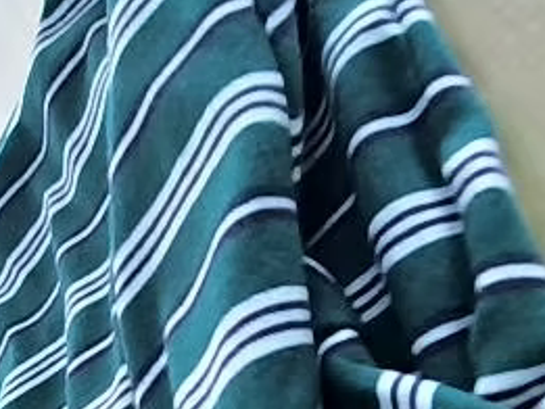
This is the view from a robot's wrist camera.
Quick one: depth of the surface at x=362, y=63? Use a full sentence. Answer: In this image, the depth of the surface at x=362, y=63 is roughly 10.9 cm.
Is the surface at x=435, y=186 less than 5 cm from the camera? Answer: No
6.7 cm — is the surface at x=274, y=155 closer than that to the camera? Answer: No
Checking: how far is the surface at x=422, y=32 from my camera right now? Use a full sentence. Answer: The camera is separated from the surface at x=422, y=32 by 11.4 cm.
